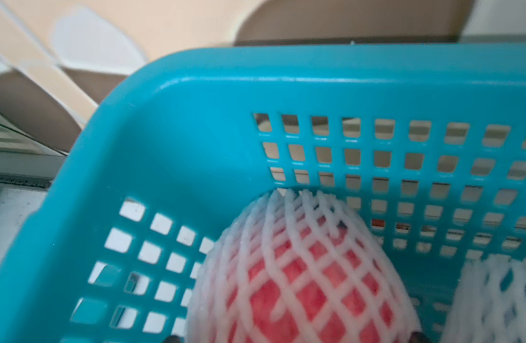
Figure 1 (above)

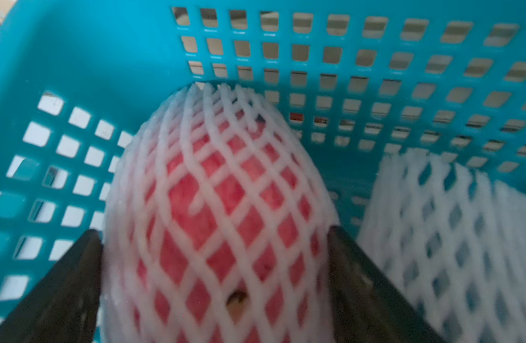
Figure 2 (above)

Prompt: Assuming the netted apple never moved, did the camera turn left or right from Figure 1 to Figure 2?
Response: right

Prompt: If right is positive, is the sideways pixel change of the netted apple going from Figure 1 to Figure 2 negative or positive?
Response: negative

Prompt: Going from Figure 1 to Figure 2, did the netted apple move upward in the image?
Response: yes

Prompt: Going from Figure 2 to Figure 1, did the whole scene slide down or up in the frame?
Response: down

